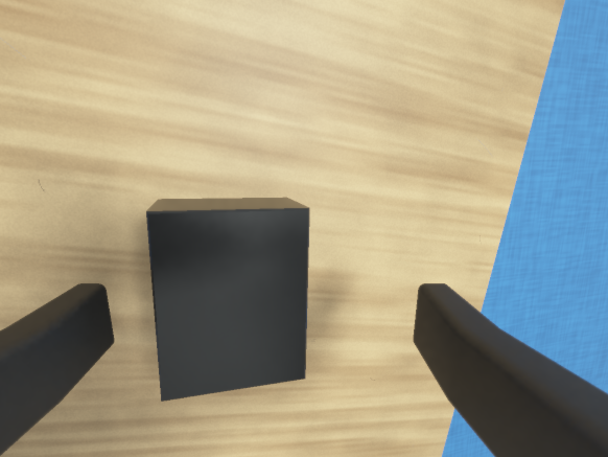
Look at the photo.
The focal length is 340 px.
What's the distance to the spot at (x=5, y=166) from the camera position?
0.115 meters
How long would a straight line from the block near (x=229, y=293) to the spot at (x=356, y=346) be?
0.086 meters
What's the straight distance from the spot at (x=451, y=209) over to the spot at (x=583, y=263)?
0.101 meters
